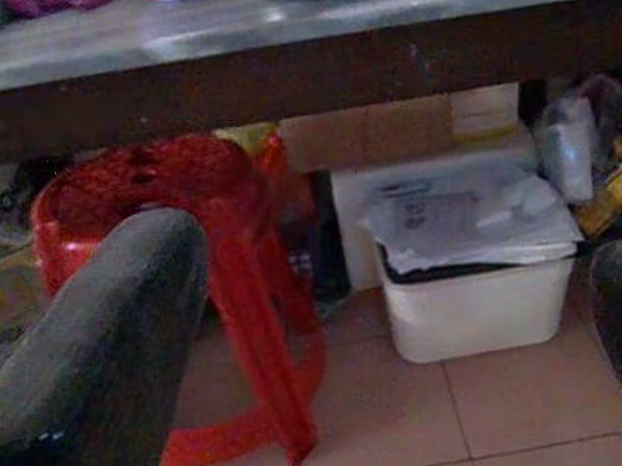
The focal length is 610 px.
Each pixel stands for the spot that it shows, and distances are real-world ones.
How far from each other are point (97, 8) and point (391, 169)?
607 millimetres

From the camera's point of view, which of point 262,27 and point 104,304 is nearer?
point 104,304

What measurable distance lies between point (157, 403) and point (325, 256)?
1158 millimetres

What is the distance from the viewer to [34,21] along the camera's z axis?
0.587 m

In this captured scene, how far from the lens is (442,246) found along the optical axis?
3.075ft

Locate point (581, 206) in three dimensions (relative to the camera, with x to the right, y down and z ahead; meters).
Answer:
(0.501, -0.049, 1.070)

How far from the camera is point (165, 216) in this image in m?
0.096

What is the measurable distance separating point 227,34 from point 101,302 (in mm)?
427

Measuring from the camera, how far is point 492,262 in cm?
92.3

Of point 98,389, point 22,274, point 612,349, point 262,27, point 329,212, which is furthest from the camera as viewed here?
point 329,212

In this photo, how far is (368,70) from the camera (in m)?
0.501

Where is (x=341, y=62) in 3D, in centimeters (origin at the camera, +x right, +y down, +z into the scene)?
(2.6, -14.1, 49.4)

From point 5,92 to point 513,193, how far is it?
76.0 centimetres

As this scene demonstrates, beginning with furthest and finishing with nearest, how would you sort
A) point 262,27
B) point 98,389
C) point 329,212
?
1. point 329,212
2. point 262,27
3. point 98,389

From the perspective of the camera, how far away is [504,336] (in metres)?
1.058

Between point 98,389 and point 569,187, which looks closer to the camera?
point 98,389

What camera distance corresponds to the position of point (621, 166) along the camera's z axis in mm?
967

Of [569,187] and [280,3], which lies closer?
[280,3]

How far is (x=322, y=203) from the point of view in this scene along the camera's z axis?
1.181 meters

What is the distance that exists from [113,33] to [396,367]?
79.0 cm

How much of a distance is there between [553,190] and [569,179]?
0.080 meters

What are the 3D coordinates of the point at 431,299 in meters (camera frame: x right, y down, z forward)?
(0.200, 0.110, 0.978)

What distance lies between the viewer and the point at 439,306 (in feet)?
3.250
